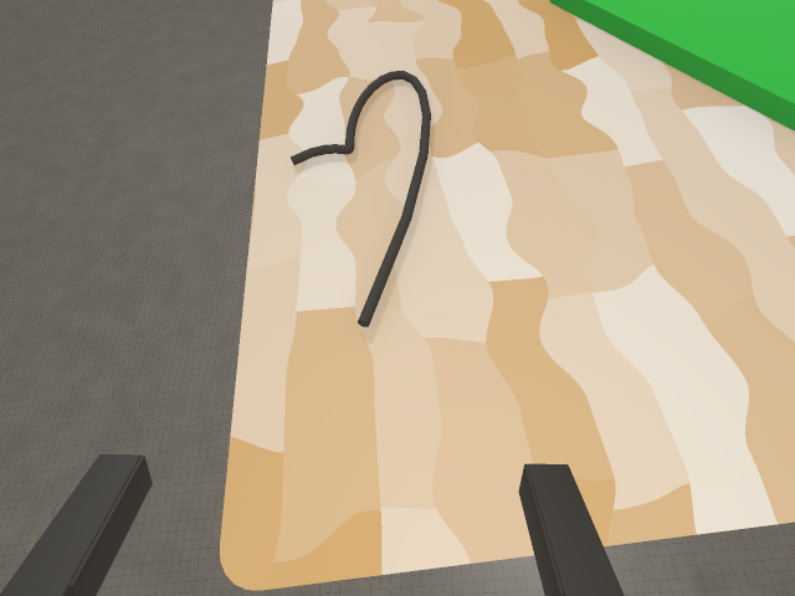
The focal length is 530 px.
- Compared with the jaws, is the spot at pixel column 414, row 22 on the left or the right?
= right
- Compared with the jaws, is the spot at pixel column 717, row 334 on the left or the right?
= right
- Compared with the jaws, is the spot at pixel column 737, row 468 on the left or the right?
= right
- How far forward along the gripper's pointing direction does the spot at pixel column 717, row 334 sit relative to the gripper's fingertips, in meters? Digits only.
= 0.115
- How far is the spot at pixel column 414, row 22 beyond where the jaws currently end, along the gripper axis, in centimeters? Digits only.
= 41.0
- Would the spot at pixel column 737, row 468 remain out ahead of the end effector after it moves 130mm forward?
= No
